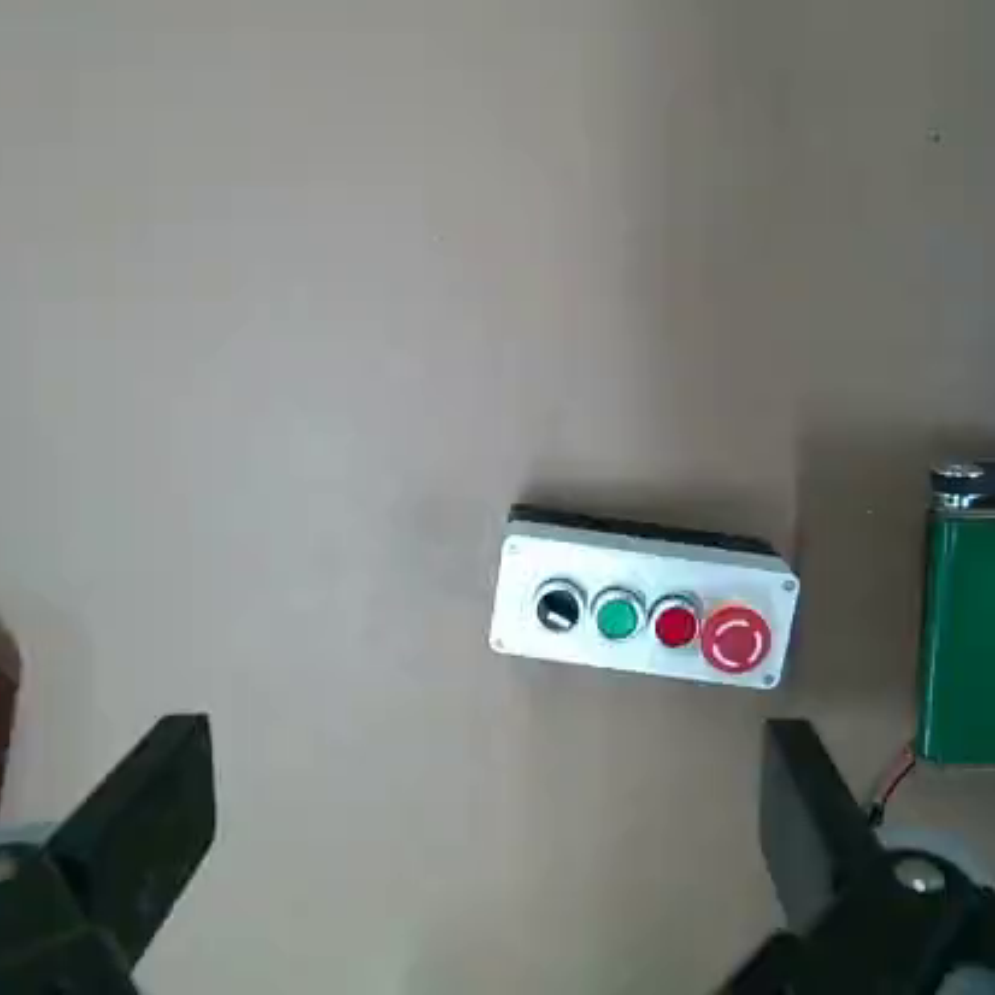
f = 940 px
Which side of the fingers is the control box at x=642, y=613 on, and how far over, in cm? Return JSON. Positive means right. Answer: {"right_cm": 5.7}
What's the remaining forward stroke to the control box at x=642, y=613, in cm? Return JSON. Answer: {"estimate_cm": 36.0}
